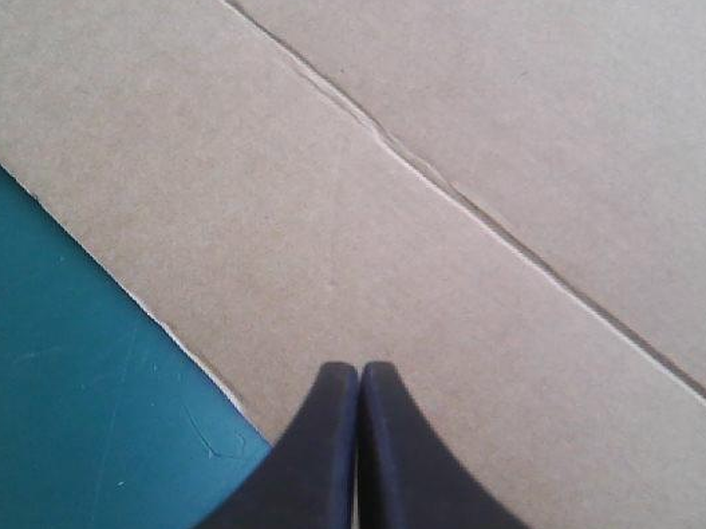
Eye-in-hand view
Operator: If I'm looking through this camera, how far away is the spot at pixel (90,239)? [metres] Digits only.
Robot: 0.239
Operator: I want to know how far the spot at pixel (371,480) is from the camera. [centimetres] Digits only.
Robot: 9.1
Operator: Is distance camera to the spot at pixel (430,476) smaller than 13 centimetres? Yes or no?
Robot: yes
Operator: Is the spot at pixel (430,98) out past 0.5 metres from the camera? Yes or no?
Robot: no
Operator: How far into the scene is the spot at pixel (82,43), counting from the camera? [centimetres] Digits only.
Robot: 25.9
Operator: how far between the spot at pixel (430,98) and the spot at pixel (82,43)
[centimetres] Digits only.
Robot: 13.8
